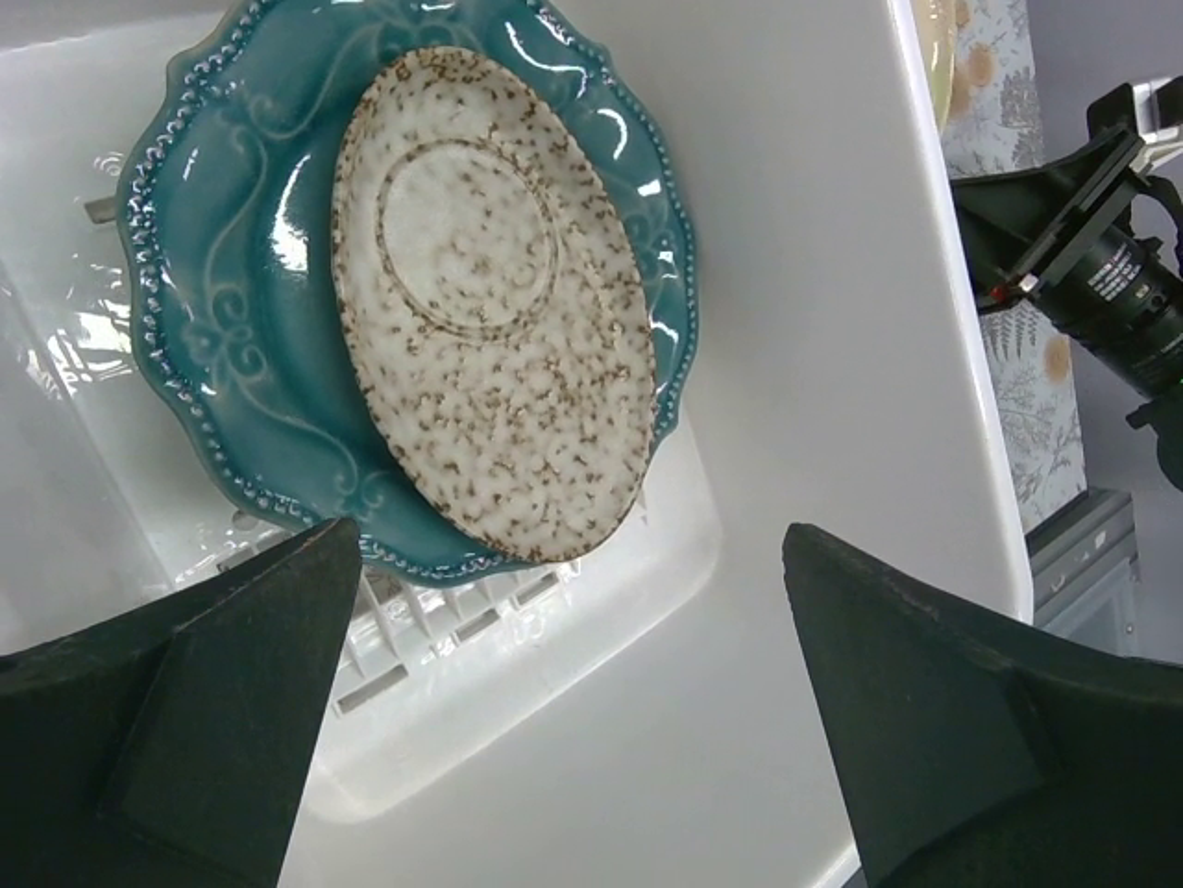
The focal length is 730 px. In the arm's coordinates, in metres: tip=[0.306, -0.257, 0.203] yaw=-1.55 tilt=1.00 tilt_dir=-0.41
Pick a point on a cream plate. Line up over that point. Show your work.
Cream plate: pixel (490, 296)
Spot straight below the gripper: (399, 502)
Gap right in the image: about 0.029 m
Gap up in the image: about 0.069 m
Image right, in the arm's axes = (cos(yaw), sin(yaw)) = (cos(-1.55), sin(-1.55)) = (0.021, -1.000)
Image up, in the arm's axes = (-sin(yaw), cos(yaw)) = (1.000, 0.021)
Move = gap right * image right + gap up * image up = 0.029 * (0.021, -1.000) + 0.069 * (1.000, 0.021) = (0.070, -0.028) m
Target = tip + move = (0.306, -0.257) + (0.070, -0.028) = (0.376, -0.285) m
Distance to move = sqrt(0.070^2 + (-0.028)^2) = 0.075 m
Lined up before moving (within 0.02 m)? 0.075 >= 0.02, so no
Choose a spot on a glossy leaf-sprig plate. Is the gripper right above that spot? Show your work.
Glossy leaf-sprig plate: pixel (228, 176)
Spot straight below the gripper: (399, 502)
Gap right in the image: about -0.052 m
Gap up in the image: about 0.096 m
Image right, in the arm's axes = (cos(yaw), sin(yaw)) = (cos(-1.55), sin(-1.55)) = (0.021, -1.000)
Image up, in the arm's axes = (-sin(yaw), cos(yaw)) = (1.000, 0.021)
Move = gap right * image right + gap up * image up = -0.052 * (0.021, -1.000) + 0.096 * (1.000, 0.021) = (0.095, 0.054) m
Target = tip + move = (0.306, -0.257) + (0.095, 0.054) = (0.401, -0.203) m
Distance to move = sqrt(0.095^2 + 0.054^2) = 0.109 m
Lined up (within 0.02 m)? 0.109 >= 0.02, so no
